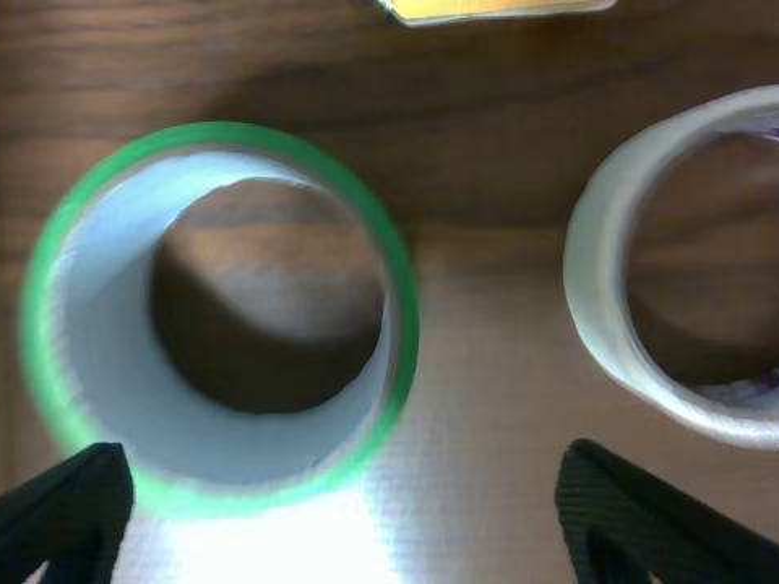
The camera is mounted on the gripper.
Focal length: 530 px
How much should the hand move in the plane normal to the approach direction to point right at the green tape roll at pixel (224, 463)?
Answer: left: 29 mm, down: 24 mm
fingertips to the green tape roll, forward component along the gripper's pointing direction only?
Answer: approx. 31 mm
